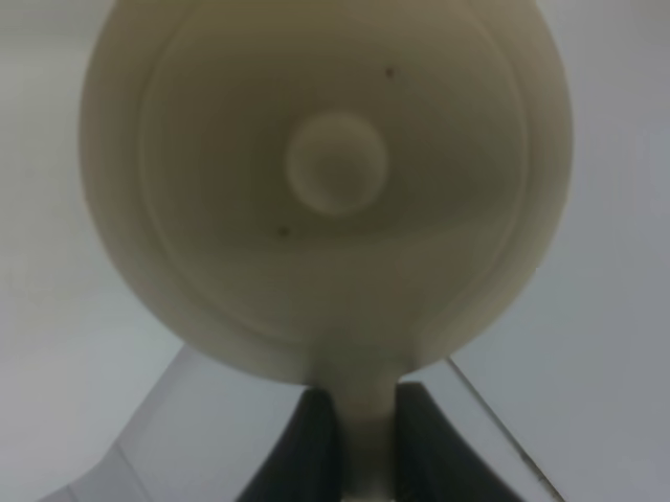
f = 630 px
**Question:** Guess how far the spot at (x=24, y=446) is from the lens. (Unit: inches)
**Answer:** 16.5

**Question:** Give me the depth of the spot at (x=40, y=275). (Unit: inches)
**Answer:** 10.7

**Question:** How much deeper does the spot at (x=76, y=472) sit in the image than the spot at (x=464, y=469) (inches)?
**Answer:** 18.8

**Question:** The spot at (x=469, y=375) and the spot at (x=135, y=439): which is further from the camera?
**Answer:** spot at (x=135, y=439)

